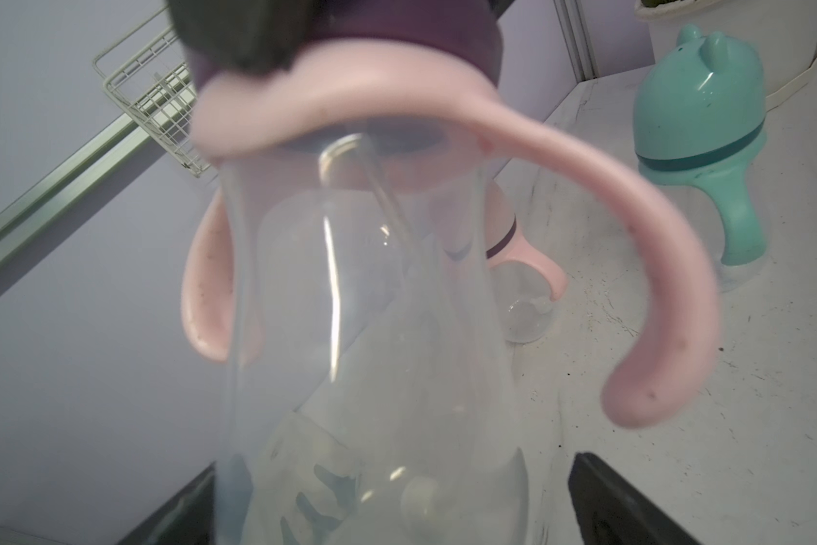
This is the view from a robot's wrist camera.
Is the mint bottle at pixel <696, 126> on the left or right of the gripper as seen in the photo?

Right.

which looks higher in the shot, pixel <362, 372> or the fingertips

Pixel <362, 372>.

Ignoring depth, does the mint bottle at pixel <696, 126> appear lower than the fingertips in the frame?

No.

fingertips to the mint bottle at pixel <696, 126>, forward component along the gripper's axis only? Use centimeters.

15.8 cm.

